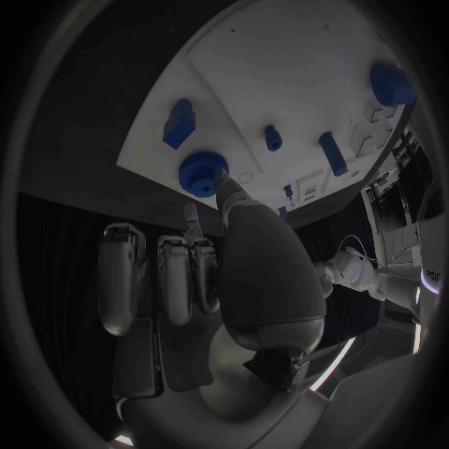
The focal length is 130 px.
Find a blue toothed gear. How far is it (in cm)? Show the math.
Pixel: (198, 170)
Edge pixels: (189, 192), (215, 154)
Size in the image = √((215 - 189)² + (192 - 154)²) = 46 px
Actual size ≈ 4.6 cm
Distance = focal length · actual size / size in the image = 130 · 4.6 / 46 = 13.0 cm
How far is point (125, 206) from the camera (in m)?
0.182
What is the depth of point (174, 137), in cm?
7.4
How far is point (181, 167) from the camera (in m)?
0.131
